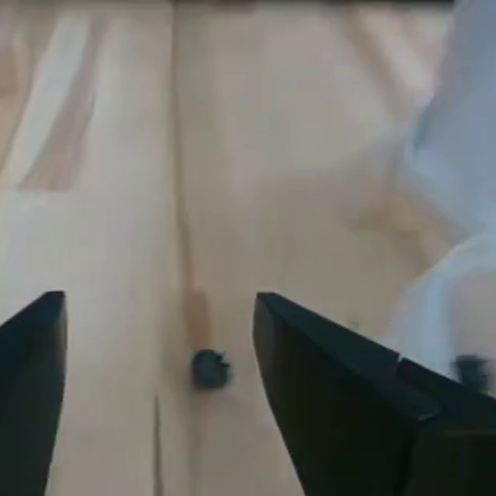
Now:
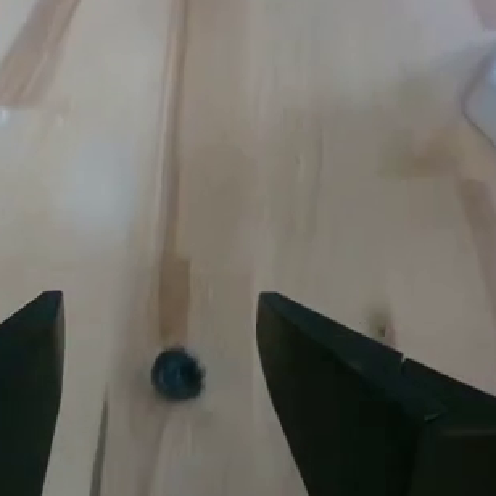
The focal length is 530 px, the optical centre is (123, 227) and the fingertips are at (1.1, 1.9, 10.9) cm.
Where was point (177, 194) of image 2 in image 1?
[189, 247]
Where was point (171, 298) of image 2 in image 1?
[193, 318]
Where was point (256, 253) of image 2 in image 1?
[255, 284]
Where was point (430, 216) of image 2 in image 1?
[377, 259]
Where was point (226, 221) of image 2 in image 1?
[228, 264]
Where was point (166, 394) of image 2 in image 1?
[203, 383]
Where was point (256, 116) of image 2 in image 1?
[239, 192]
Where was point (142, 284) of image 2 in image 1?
[170, 309]
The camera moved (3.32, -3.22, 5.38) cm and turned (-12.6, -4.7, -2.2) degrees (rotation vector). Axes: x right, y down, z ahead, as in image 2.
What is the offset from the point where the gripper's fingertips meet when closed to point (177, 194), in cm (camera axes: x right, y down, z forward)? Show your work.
Match in image 1: (189, 247)
Lens distortion: small
Corrected for the turn = (189, 247) rotated by (12.6, 4.7, 2.2) degrees = (237, 132)
Disparity in y = 132 - 194 = -62 px
Pixels from centre = 132 - 227 = -95 px
Depth = (focal length * move down - pixels from centre * move ahead) / disparity = (530 * (-3.22) - (-95) * 5.38) / (-62) = (-1706.6 - (-511.1)) / (-62) = -1195.5 / (-62) = 19.3 cm
Right of the camera = (x - centre x) * depth / focal length = (177 - 123) * 19.3 / 530 = 2.0 cm
Down from the camera = (y - centre y) * depth / focal length = (194 - 227) * 19.3 / 530 = -1.2 cm
Offset = (right, down, depth) - fingertips = (2.0, -1.2, 19.3) - (1.1, 1.9, 10.9) = (0.9, -3.1, 8.4) cm
Between the fingers? no
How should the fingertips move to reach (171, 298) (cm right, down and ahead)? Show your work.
Match in image 1: (193, 318)
Lens distortion: small
Corrected for the turn = (193, 318) rotated by (12.6, 4.7, 2.2) degrees = (235, 204)
Disparity in y = 204 - 298 = -94 px
Pixels from centre = 204 - 227 = -23 px
Depth = (focal length * move down - pixels from centre * move ahead) / disparity = (530 * (-3.22) - (-23) * 5.38) / (-94) = (-1706.6 - (-123.74)) / (-94) = -1582.86 / (-94) = 16.8 cm
Right of the camera = (x - centre x) * depth / focal length = (171 - 123) * 16.8 / 530 = 1.5 cm
Down from the camera = (y - centre y) * depth / focal length = (298 - 227) * 16.8 / 530 = 2.3 cm
Offset = (right, down, depth) - fingertips = (1.5, 2.3, 16.8) - (1.1, 1.9, 10.9) = (0.4, 0.4, 5.9) cm
Between the fingers? no
